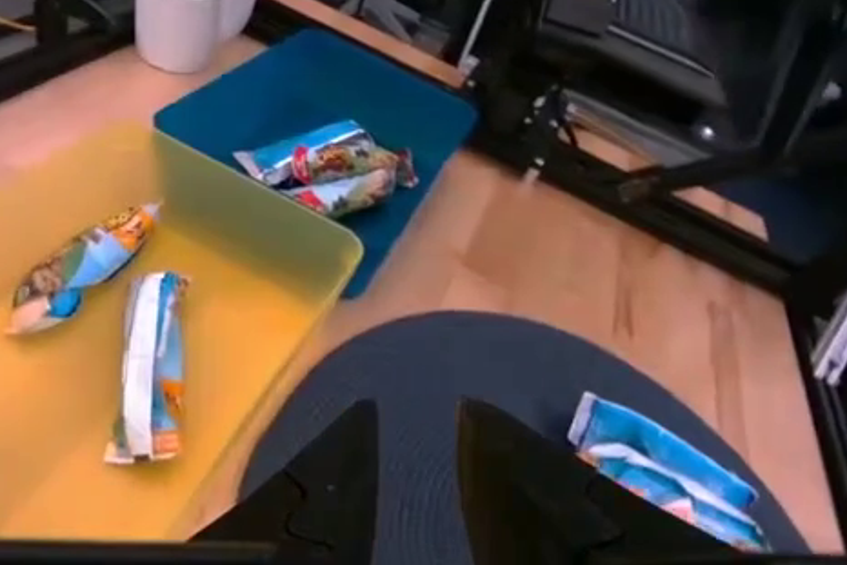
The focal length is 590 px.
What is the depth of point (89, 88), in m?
0.515
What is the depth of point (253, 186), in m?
0.381
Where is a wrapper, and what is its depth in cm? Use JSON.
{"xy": [86, 262], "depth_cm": 35.2}
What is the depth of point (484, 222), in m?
0.553
